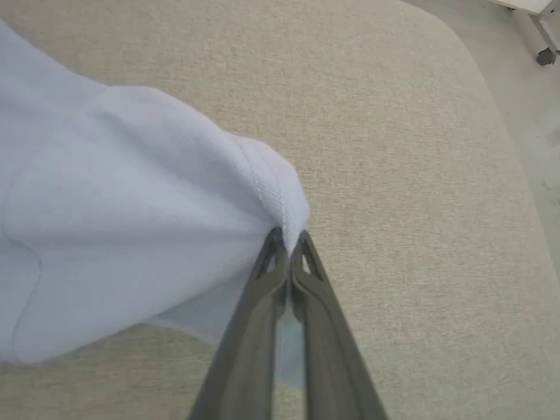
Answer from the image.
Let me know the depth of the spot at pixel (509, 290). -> The spot at pixel (509, 290) sits about 20.9 cm away.
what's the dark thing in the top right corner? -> It looks like a small dark caster or foot on the end of a grey leg.
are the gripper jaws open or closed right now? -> closed, pinching something
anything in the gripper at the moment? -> Yes, it's pinching the edge of a pale white-blue piece of fabric.
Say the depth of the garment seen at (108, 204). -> That's 13.0 cm.
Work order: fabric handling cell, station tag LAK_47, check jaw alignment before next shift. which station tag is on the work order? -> The station tag is LAK_47.
